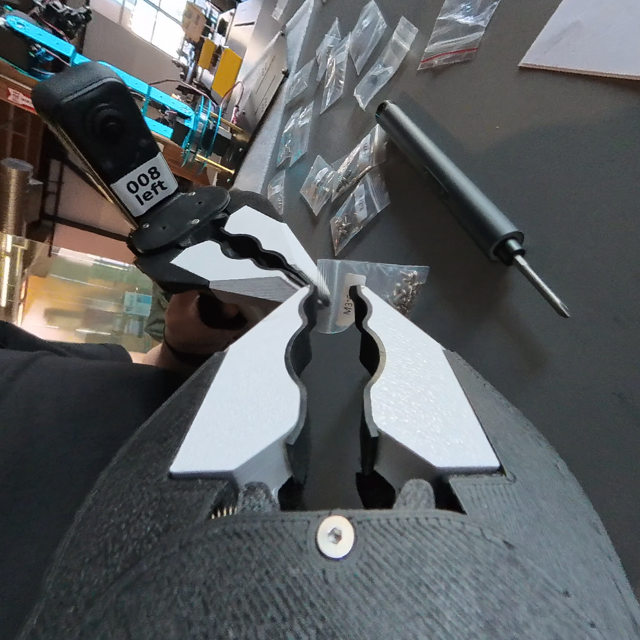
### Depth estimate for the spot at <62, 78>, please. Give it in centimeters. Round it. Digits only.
17

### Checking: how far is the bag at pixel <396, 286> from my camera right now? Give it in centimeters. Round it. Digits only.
15

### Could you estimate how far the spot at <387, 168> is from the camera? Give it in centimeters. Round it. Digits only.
22

